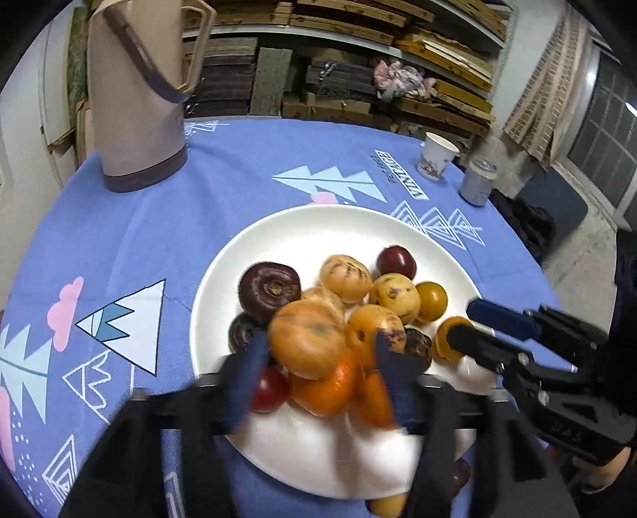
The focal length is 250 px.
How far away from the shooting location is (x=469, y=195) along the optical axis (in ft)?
1.352

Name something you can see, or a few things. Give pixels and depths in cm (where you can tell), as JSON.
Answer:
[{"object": "blue patterned tablecloth", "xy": [120, 239], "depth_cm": 21.7}, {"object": "tan thermos jug", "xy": [135, 92]}, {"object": "orange fruit", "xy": [448, 339], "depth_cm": 12.8}, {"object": "white plate", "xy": [279, 231], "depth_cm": 22.7}, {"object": "tan-orange fruit", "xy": [307, 339], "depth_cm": 11.3}]

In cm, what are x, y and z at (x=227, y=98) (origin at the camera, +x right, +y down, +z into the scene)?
(-47.7, -89.4, 96.7)

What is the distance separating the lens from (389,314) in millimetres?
159

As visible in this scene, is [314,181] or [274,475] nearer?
[274,475]

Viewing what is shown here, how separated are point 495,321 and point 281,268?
15.4cm

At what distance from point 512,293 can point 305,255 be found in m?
0.305

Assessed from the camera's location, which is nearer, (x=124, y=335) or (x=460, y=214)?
(x=124, y=335)

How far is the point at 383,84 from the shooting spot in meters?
0.970

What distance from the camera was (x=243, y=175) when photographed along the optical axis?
0.326 metres

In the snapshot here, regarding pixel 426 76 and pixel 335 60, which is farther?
pixel 426 76

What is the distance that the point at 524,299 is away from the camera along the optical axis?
0.277 m

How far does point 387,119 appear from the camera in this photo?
1.192m

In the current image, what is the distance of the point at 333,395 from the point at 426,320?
11.3 cm

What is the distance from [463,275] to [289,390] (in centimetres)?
20.4

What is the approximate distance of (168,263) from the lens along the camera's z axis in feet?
0.698

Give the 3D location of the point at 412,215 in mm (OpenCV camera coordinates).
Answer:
(138, -83, 339)

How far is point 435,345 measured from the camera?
0.658ft
